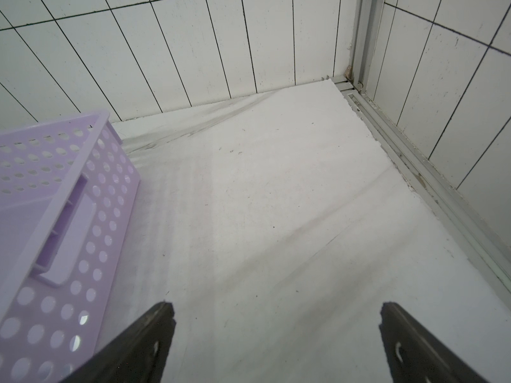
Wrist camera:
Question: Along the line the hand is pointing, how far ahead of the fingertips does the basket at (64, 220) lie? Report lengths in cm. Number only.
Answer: 5.7

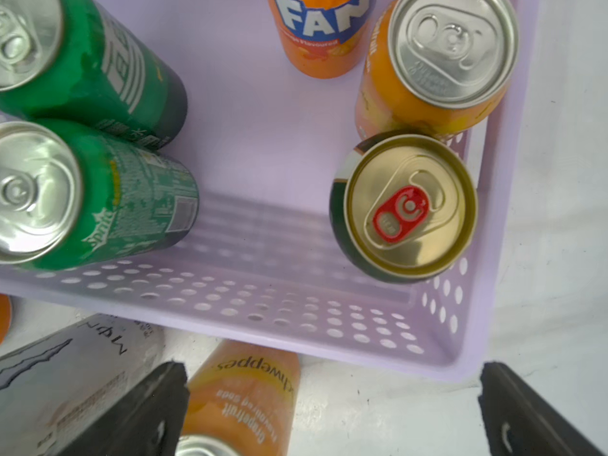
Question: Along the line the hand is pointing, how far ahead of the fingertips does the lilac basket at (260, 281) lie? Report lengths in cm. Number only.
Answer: 12.7

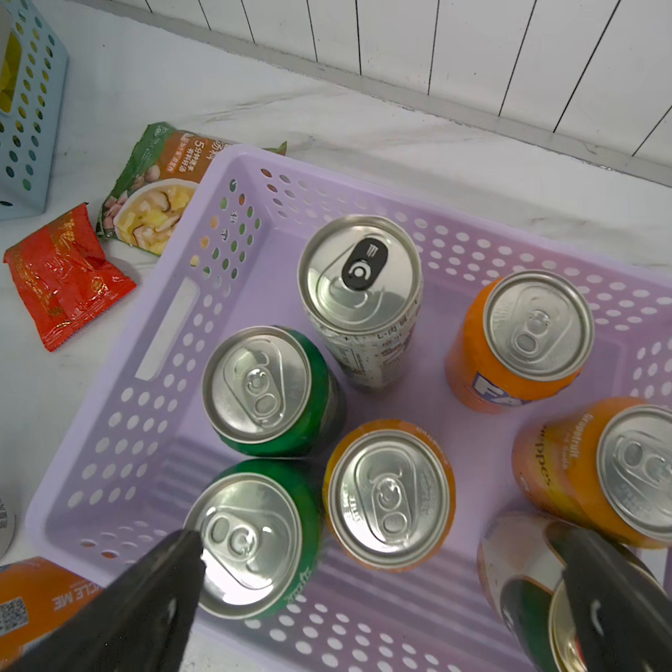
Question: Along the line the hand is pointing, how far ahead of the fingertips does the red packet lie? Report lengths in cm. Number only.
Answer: 23.6

